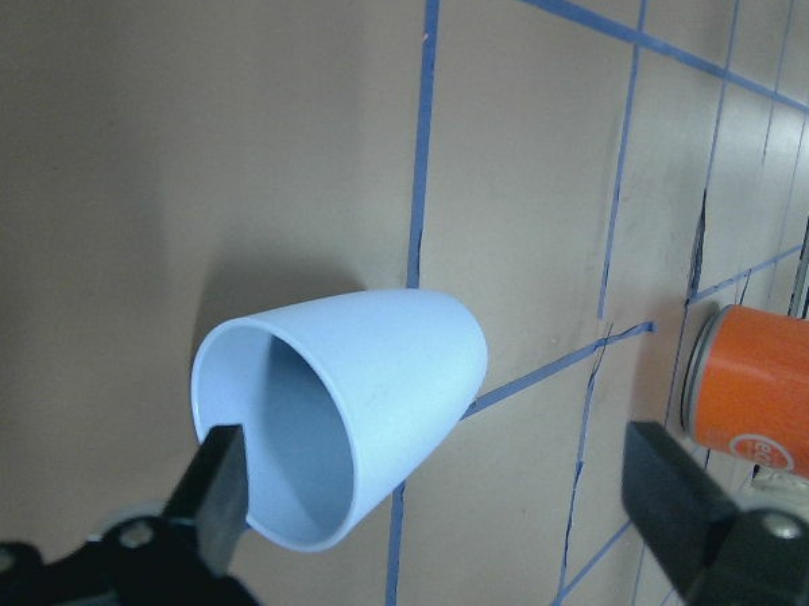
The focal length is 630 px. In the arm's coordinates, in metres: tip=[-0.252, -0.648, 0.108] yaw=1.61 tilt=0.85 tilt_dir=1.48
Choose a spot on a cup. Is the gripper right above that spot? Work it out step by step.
Cup: pixel (345, 387)
Spot straight below the gripper: (311, 378)
Offset right in the image ≈ 0.008 m
Offset up in the image ≈ -0.003 m
Image right, in the arm's axes = (cos(yaw), sin(yaw)) = (cos(1.61), sin(1.61)) = (-0.039, 0.999)
Image up, in the arm's axes = (-sin(yaw), cos(yaw)) = (-0.999, -0.039)
Move = offset right * image right + offset up * image up = 0.008 * (-0.039, 0.999) + (-0.003) * (-0.999, -0.039) = (0.003, 0.008) m
Target = tip + move = (-0.252, -0.648) + (0.003, 0.008) = (-0.249, -0.640) m
Distance to move = sqrt(0.003^2 + 0.008^2) = 0.009 m
Lined up (within 0.02 m)? 0.009 < 0.02, so yes
